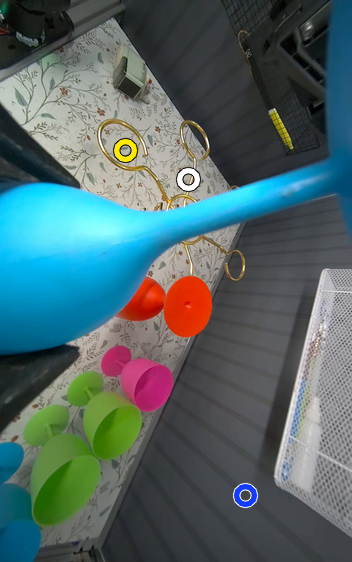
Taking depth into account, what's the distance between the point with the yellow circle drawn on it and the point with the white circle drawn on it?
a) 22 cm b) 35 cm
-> a
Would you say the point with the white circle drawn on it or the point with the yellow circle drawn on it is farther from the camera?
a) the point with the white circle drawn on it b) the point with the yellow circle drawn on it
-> a
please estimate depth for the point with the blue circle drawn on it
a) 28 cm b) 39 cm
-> b
